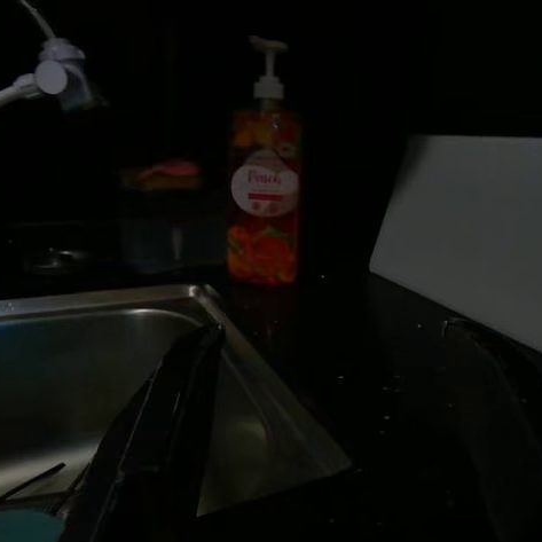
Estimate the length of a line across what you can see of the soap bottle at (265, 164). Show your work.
Physical size ≈ 27.3 cm
Endpoints: (261, 283), (270, 40)
Size in the image = sqrt((270 - 261)^2 + (283 - 40)^2) = 243 px
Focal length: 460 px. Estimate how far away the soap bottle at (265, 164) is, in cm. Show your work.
Distance = focal length * physical size / size in the image = 460 * 27.3 / 243 = 51.7 cm
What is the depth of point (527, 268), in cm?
45.2
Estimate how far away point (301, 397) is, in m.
0.358
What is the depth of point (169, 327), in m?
0.558
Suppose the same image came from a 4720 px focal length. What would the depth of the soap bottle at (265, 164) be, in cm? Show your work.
Distance = focal length * physical size / size in the image = 4720 * 27.3 / 243 = 530.3 cm
